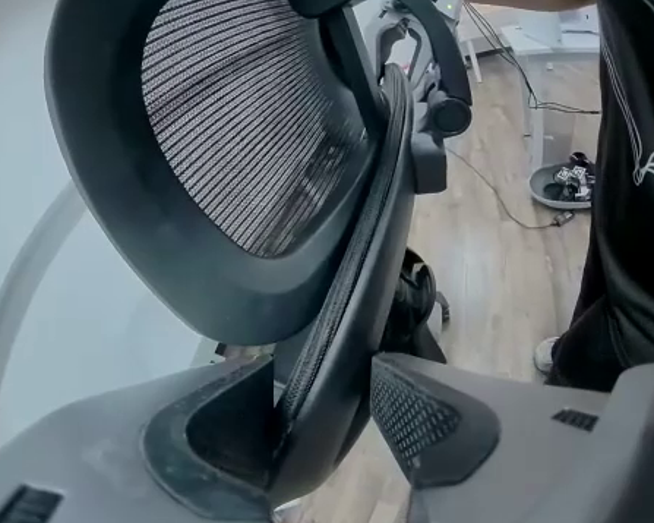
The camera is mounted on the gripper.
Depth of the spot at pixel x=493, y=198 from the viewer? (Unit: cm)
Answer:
106.4 cm.
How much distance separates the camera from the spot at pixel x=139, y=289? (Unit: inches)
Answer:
42.1 in.
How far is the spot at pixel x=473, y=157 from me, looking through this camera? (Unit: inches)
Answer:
50.5 in.
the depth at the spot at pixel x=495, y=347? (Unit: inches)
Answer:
29.4 in.
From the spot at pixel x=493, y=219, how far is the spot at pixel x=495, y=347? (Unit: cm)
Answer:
66.1 cm.
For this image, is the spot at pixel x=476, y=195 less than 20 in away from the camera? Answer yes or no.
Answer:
No.
